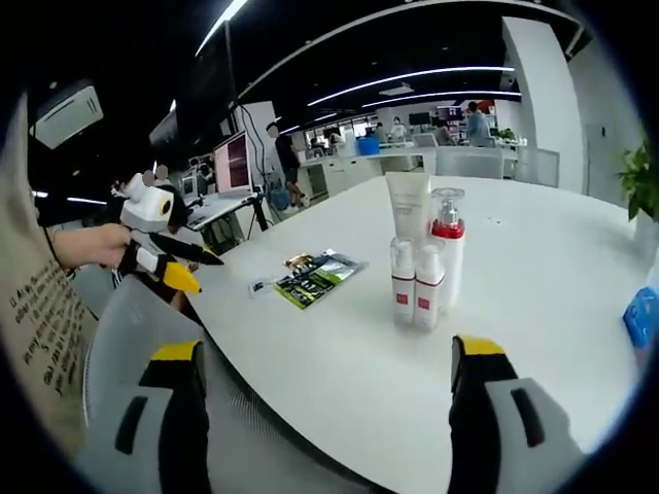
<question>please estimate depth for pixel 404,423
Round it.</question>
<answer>~0.15 m</answer>
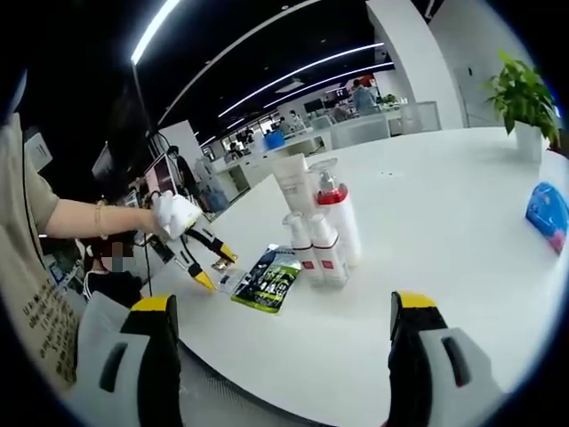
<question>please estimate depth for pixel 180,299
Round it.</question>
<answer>~0.36 m</answer>
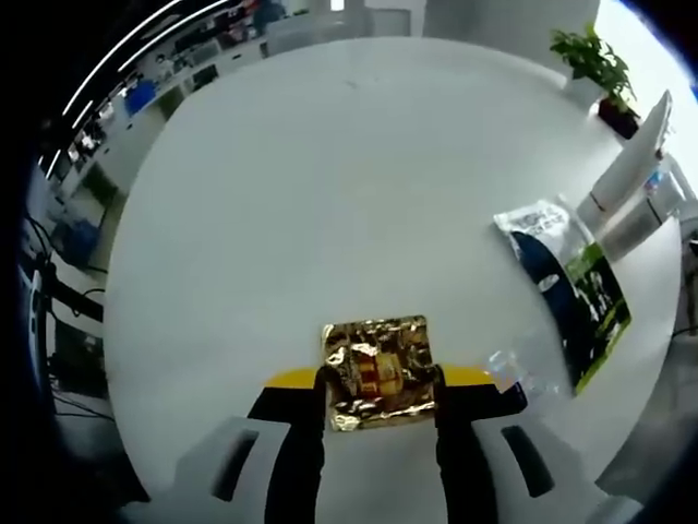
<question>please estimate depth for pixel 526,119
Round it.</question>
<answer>~0.25 m</answer>
